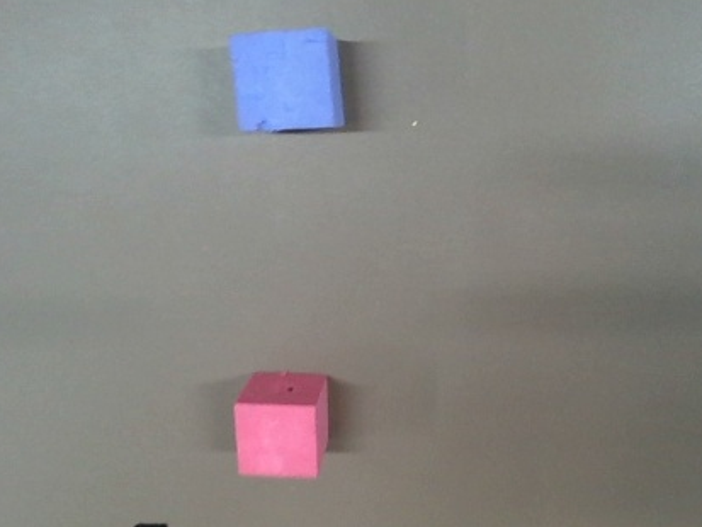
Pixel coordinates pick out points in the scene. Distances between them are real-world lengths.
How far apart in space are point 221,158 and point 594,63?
27.4 cm

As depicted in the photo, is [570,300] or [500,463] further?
[500,463]

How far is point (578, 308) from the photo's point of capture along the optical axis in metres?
0.496

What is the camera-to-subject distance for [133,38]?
0.489 metres

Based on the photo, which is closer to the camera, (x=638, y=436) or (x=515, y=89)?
(x=515, y=89)

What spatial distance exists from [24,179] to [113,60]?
0.114m

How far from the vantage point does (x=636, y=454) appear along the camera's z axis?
51.6 cm

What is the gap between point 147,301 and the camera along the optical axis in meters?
0.532

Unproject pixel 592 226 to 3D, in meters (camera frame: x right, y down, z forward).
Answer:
(0.180, -0.027, 0.482)

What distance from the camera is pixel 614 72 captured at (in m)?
0.457

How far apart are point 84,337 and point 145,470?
0.410 feet

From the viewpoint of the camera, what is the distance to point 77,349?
1.795ft

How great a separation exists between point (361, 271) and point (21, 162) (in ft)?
0.871

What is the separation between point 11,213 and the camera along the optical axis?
52.7 centimetres

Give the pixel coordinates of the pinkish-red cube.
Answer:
(279, 424)

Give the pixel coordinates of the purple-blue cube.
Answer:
(286, 77)

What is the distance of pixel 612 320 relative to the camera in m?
0.495

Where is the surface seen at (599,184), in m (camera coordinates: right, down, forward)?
(0.182, -0.058, 0.475)

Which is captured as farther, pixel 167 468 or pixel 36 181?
pixel 167 468
